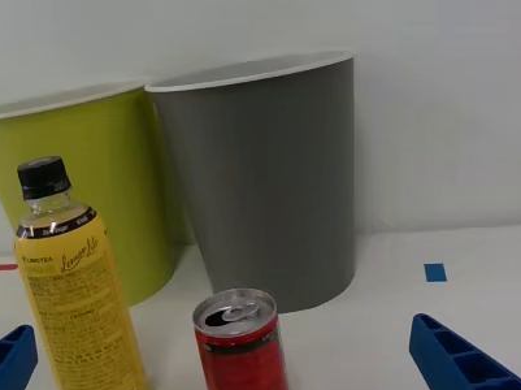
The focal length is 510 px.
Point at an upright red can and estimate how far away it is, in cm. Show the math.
Position in the image: (244, 378)
Endpoints: (207, 385), (286, 373)
Apparent size = √((286 - 207)² + (385 - 373)²) = 80 px
Real size ≈ 5.0 cm
Distance from the camera = focal length · real size / apparent size = 510 · 5.0 / 80 = 31.9 cm
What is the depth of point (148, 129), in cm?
53.4
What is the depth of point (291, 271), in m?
0.474
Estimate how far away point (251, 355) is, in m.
0.296
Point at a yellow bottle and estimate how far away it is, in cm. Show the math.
Position in the image: (81, 316)
Endpoints: (33, 312), (121, 283)
Apparent size = √((121 - 33)² + (312 - 283)²) = 93 px
Real size ≈ 6.1 cm
Distance from the camera = focal length · real size / apparent size = 510 · 6.1 / 93 = 33.5 cm
